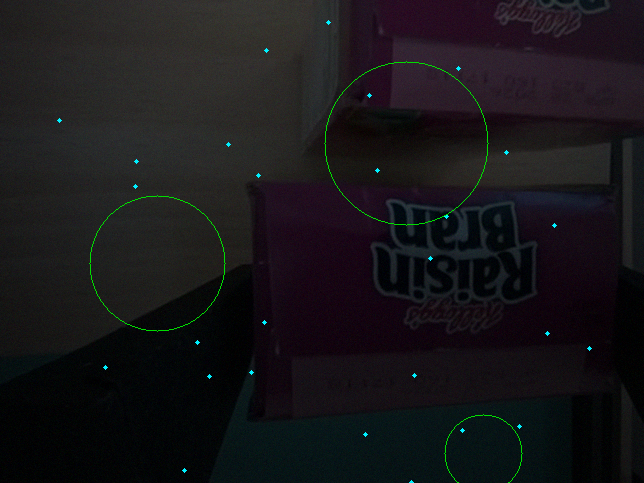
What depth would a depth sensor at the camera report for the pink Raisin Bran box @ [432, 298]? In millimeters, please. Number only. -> 88
